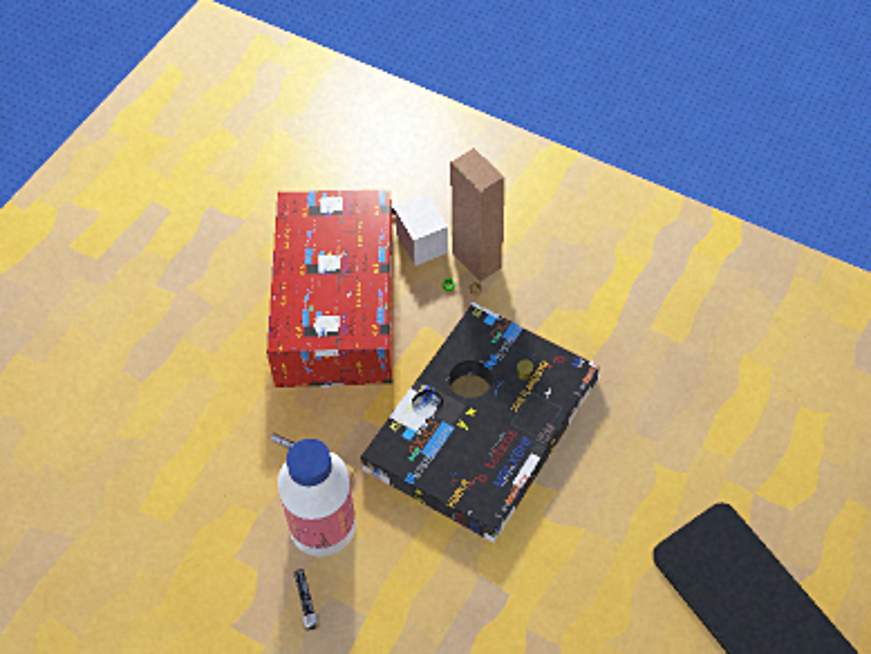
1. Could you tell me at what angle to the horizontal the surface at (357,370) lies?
90°.
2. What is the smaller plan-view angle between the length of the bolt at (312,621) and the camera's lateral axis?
74°.
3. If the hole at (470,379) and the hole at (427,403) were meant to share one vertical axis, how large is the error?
1.6 in.
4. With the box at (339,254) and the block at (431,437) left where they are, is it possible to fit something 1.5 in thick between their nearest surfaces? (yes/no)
No.
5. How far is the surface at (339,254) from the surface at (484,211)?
4.9 in.
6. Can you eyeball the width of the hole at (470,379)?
1.3 in.
